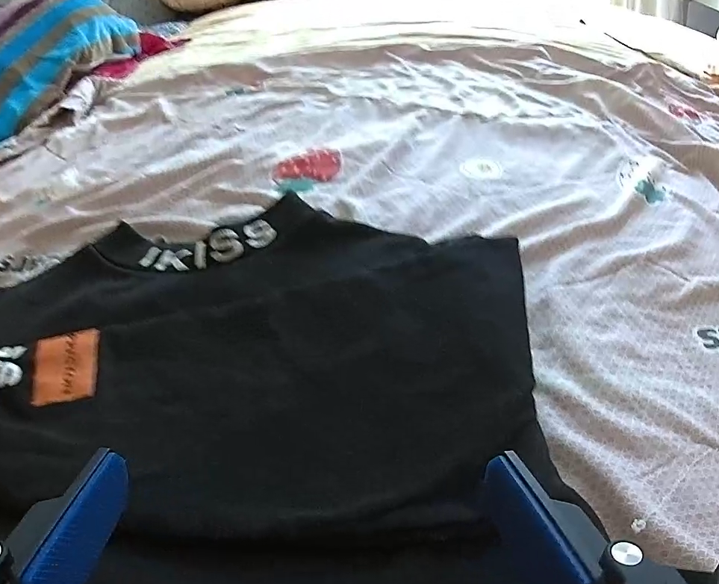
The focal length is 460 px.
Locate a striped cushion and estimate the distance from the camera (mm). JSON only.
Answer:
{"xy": [27, 65], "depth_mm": 607}

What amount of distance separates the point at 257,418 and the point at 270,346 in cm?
4.3

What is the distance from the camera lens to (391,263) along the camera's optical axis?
25.9 cm

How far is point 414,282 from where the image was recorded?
242 mm

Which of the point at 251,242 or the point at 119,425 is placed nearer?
the point at 119,425

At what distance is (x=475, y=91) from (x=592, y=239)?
27.7cm

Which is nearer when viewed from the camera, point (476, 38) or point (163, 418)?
point (163, 418)

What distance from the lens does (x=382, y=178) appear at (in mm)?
358

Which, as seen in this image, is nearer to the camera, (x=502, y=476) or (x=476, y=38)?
(x=502, y=476)

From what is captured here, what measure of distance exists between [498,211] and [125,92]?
64.1 cm

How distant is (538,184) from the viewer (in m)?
0.337

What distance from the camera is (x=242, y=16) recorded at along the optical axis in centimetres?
123.9

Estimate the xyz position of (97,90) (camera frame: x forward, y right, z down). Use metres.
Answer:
(0.662, -0.451, -0.372)

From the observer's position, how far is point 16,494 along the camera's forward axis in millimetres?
145

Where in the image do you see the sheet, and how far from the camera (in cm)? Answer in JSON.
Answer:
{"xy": [572, 229], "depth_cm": 29.1}

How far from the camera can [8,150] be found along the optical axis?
53.4 cm

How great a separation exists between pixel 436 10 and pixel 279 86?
0.747 meters

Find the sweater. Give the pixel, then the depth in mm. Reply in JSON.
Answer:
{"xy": [296, 379], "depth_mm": 208}

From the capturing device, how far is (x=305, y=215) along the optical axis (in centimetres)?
29.3

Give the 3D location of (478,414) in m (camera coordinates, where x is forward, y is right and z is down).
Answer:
(0.182, 0.050, 0.050)
